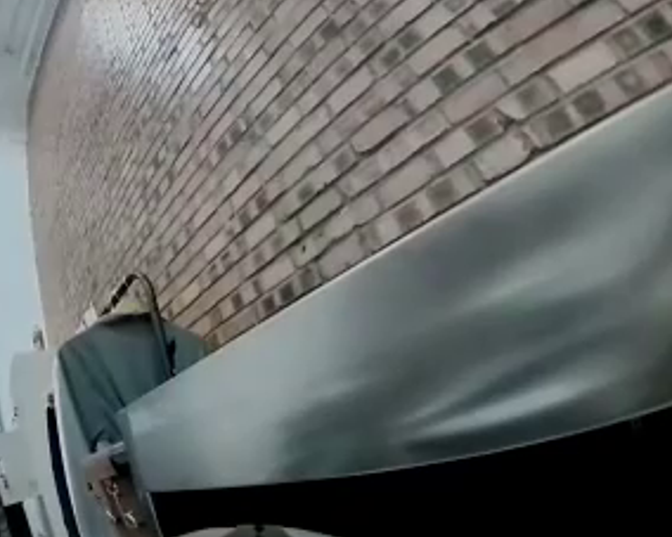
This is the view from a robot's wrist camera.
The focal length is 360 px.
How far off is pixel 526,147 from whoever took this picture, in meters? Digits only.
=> 0.575
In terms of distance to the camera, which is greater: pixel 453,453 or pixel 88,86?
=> pixel 88,86
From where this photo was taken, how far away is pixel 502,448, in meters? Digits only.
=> 0.107
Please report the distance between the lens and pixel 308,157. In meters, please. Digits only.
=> 0.831
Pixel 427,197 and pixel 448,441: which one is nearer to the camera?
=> pixel 448,441
